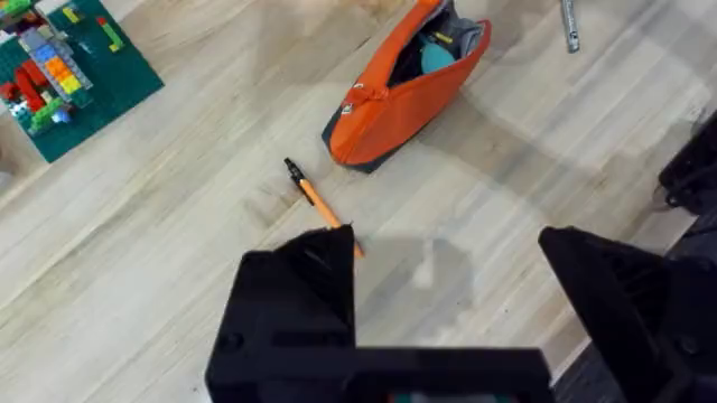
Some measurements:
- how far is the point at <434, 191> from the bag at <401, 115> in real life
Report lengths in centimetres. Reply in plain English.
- The direct distance between the bag at <401, 115> and the point at <434, 191> works out to 10.8 cm.
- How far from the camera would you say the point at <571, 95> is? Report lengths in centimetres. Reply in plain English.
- From the look of it, the point at <571, 95> is 52.1 cm from the camera.
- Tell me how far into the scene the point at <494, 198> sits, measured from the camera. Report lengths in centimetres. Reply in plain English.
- The distance between the lens and the point at <494, 198> is 49.6 cm.
